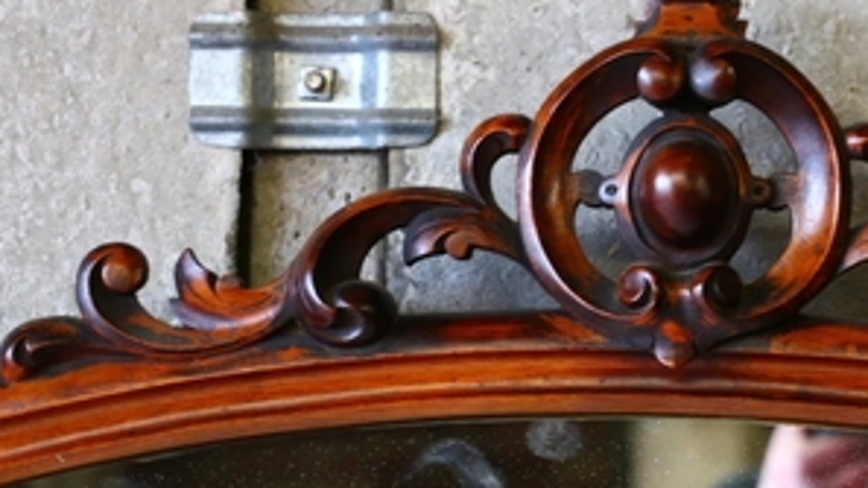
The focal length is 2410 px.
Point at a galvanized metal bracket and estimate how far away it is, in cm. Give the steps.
Pixel: (311, 80)
Endpoints: (188, 80), (434, 80)
Apparent span = 434 − 188 = 246 px
True span ≈ 11.6 cm
Distance = focal length × true span / apparent span = 2410 × 11.6 / 246 = 113.6 cm
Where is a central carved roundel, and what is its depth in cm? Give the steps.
Pixel: (685, 191)
Endpoints: (667, 118), (699, 261)
Apparent span = √((699 − 667)² + (261 − 118)²) = 147 px
True span ≈ 6.3 cm
Distance = focal length × true span / apparent span = 2410 × 6.3 / 147 = 103.3 cm
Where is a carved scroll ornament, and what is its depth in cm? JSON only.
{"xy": [691, 241], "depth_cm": 102.9}
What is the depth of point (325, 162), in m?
1.138
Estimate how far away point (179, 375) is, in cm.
104.7
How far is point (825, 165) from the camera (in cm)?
103.5
